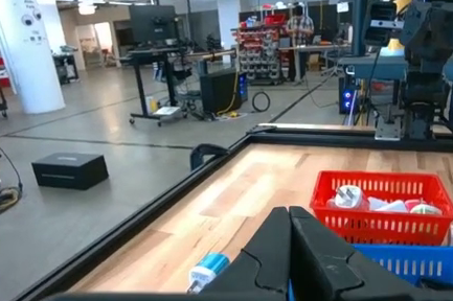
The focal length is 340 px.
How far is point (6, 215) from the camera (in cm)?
239.4
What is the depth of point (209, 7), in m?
5.189
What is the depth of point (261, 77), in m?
5.402
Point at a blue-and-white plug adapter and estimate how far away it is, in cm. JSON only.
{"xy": [213, 263], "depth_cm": 34.3}
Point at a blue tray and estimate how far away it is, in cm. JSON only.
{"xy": [444, 263], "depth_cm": 29.2}
